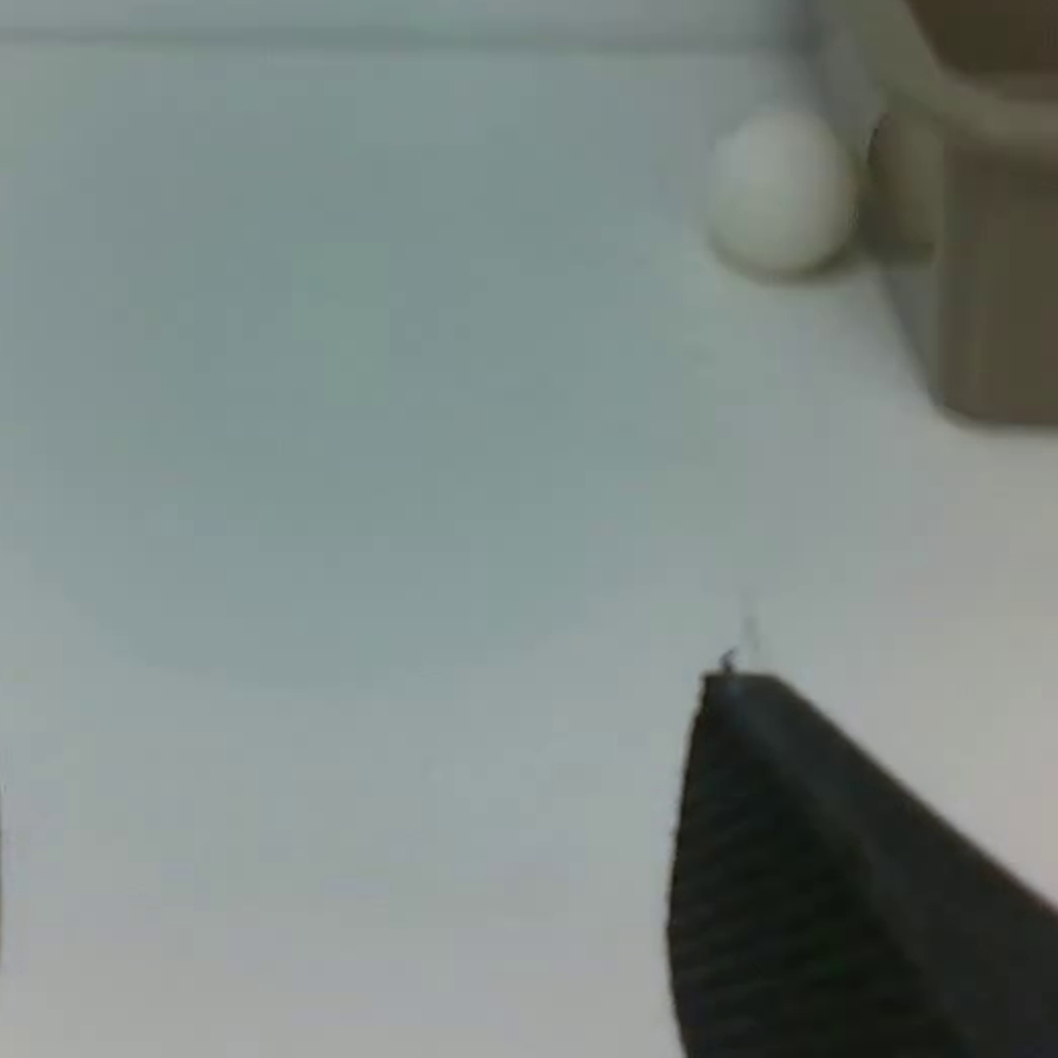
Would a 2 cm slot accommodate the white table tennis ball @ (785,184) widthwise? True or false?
false

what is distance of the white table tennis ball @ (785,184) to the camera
46.3 cm.

